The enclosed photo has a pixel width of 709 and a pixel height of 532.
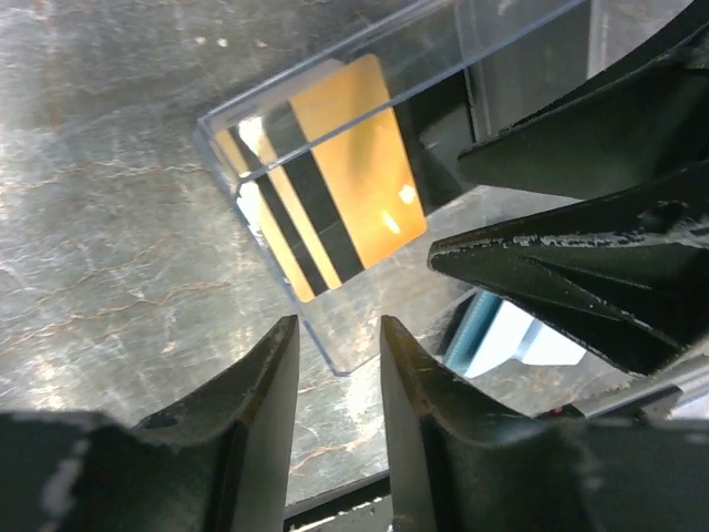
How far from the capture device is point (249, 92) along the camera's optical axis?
17.5cm

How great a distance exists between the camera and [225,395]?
8.6cm

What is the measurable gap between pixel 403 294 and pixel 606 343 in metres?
0.13

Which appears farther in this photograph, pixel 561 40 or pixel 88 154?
pixel 561 40

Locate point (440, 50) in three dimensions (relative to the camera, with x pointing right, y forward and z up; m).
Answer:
(0.036, 0.204, 0.091)

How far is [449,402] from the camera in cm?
8.3

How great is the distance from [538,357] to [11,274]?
1.063 ft

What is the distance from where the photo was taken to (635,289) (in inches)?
5.56

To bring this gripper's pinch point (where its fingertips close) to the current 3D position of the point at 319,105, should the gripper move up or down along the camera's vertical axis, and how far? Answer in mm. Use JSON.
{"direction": "up", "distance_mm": 78}

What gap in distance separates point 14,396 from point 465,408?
19.9cm

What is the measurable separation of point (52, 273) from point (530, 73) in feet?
0.74

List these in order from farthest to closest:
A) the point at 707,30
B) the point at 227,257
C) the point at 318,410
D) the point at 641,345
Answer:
the point at 318,410
the point at 227,257
the point at 641,345
the point at 707,30

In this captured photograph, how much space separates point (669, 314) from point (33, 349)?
225mm

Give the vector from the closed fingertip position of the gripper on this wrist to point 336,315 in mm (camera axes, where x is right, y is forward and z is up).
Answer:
(-5, 107, -7)

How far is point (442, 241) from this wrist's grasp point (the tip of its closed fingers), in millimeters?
49

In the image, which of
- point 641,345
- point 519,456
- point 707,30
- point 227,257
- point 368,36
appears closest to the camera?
point 519,456

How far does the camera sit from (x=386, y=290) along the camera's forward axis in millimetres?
264

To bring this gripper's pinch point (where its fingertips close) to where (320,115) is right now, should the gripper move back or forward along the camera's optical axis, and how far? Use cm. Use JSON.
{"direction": "forward", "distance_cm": 2.9}

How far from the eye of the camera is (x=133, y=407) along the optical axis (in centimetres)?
22.5

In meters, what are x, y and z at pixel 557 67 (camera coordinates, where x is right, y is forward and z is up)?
(0.100, 0.238, 0.098)

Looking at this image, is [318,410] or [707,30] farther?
[318,410]

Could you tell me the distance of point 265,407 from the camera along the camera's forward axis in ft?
0.27

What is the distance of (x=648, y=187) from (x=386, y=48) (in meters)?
0.12

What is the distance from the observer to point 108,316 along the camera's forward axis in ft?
0.64

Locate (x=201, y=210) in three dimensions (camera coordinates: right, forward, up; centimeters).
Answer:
(-6.1, 19.1, 2.2)

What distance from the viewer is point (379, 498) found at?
0.38m

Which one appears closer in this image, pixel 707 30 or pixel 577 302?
pixel 707 30
